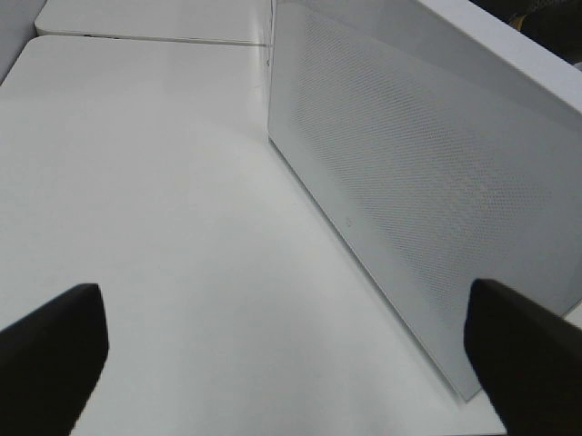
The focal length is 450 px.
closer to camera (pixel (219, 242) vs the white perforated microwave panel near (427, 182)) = The white perforated microwave panel near (427, 182)
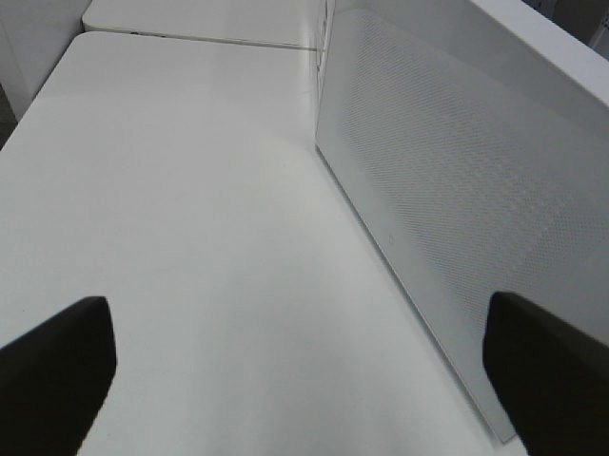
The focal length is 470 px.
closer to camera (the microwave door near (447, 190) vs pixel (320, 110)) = The microwave door near (447, 190)
